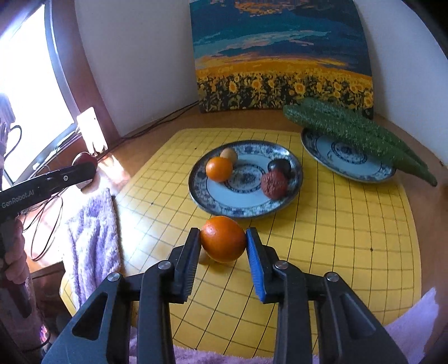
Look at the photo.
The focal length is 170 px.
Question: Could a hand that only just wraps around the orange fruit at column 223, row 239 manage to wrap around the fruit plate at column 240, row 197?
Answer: No

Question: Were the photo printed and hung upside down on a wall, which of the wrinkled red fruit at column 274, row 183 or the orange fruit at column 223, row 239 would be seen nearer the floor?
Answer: The wrinkled red fruit

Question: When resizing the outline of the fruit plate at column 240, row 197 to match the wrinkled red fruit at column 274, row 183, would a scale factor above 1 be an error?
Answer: Yes

